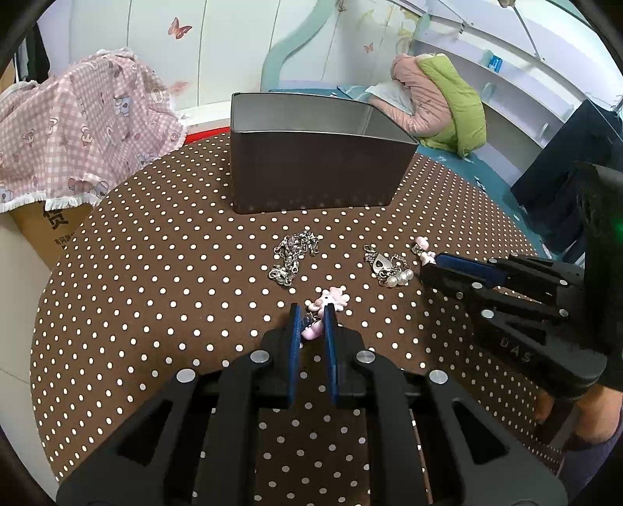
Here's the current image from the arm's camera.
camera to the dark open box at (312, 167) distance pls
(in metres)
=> 0.160 metres
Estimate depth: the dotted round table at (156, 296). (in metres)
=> 0.123 metres
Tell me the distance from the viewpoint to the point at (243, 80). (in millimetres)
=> 1080 millimetres
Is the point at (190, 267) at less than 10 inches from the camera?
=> yes
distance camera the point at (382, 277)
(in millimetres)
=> 161 millimetres
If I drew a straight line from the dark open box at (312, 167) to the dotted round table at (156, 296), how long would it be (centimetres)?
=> 13.4 centimetres
